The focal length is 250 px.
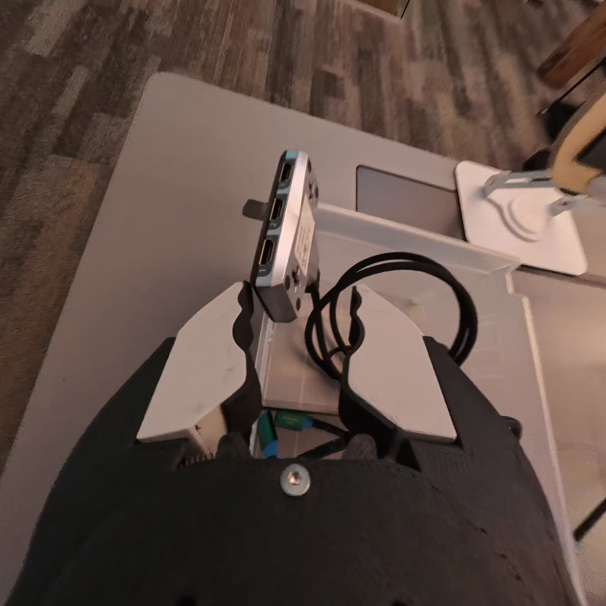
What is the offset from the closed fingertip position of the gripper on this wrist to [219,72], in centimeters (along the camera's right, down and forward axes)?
(-43.0, -117.4, 116.2)

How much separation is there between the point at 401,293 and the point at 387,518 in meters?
0.283

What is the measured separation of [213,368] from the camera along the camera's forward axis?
7.9 centimetres

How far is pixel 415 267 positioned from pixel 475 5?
3651 millimetres

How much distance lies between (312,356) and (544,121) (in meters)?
2.870

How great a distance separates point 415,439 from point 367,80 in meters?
2.112

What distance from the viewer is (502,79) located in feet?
6.508

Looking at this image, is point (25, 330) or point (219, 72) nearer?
point (25, 330)

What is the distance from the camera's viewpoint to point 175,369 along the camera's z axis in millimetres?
79

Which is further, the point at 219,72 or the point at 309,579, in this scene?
the point at 219,72

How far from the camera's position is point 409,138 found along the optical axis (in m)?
1.512

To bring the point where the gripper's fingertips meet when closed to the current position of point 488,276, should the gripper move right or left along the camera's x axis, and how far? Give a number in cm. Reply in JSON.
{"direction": "right", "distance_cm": 17.6}

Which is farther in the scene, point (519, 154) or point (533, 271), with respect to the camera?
point (519, 154)

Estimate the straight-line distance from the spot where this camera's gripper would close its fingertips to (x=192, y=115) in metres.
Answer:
0.301

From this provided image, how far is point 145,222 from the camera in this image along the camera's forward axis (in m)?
0.254

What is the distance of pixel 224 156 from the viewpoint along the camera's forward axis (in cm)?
30.0

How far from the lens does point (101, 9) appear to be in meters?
1.245

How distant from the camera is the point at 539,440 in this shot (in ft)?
0.598

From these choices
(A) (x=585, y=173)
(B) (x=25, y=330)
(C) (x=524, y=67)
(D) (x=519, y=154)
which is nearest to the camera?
(A) (x=585, y=173)

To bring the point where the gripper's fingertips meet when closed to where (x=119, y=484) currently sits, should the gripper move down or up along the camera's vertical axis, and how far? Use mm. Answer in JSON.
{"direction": "down", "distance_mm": 47}

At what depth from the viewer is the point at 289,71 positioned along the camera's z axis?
1438 mm

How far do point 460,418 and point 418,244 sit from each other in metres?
0.180

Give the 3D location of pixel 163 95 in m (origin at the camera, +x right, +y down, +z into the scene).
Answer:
(-0.167, -0.248, 0.304)

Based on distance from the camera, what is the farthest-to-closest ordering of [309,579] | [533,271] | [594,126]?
[533,271] > [594,126] > [309,579]

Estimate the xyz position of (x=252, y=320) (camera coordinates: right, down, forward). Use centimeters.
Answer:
(-5.0, 1.8, 25.2)

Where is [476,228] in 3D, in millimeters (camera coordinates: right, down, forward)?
(249, -107, 365)

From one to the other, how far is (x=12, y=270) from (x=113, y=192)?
3.145ft
